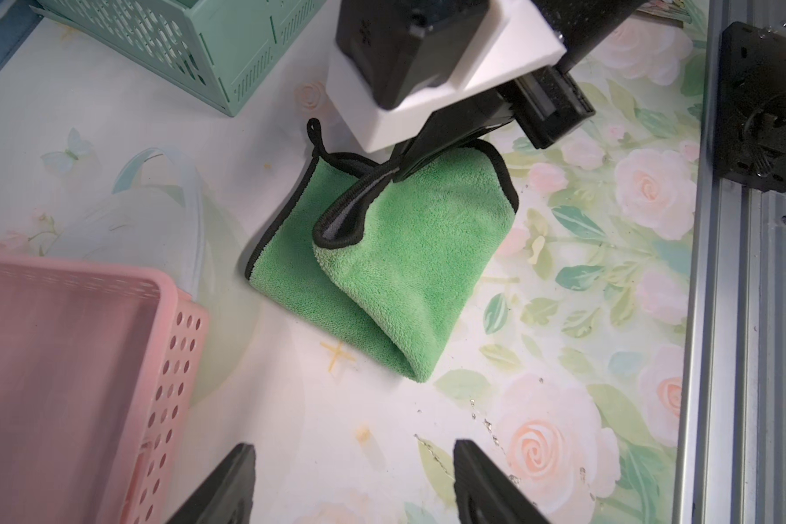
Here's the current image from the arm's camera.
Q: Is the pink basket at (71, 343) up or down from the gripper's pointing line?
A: Down
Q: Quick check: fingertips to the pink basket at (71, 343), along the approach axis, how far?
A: 12.4 centimeters
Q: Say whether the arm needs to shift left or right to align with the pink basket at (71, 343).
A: Left
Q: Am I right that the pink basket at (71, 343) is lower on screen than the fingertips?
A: No
